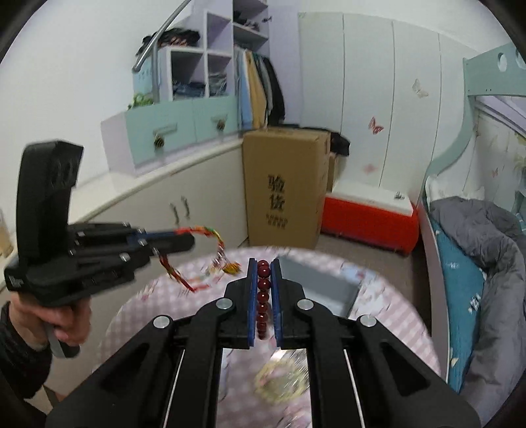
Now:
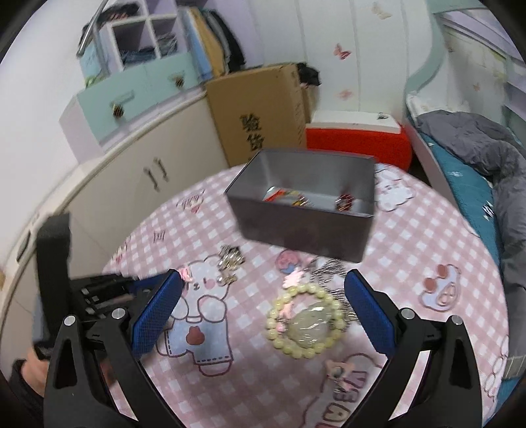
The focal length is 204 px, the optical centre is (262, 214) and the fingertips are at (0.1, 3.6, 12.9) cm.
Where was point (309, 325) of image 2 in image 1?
[281, 385]
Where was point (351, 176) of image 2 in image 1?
[338, 292]
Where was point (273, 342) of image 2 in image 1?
[256, 390]
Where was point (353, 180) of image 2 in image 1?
[339, 294]
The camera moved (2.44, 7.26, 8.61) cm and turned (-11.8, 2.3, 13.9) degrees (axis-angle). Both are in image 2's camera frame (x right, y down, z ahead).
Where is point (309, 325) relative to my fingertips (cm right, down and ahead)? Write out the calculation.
Same point in image 1: (281, 385)
Lens distortion: too large to triangulate
Depth ~ 15.0 cm
Right of the camera ~ 4.0 cm
Down from the camera ~ 9.3 cm
Offset = (right, down, depth) - fingertips = (4.0, 9.3, 15.0) - (0.1, 3.6, 12.9) = (3.9, 5.7, 2.1) cm
Between the fingers? no
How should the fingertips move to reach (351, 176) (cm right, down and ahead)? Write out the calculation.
Same point in image 1: (338, 292)
Lens distortion: too large to triangulate
Depth ~ 22.2 cm
Right of the camera ~ 10.6 cm
Down from the camera ~ -4.5 cm
Offset = (right, down, depth) - fingertips = (10.6, -4.5, 22.2) - (0.1, 3.6, 12.9) = (10.5, -8.1, 9.3) cm
Between the fingers? no
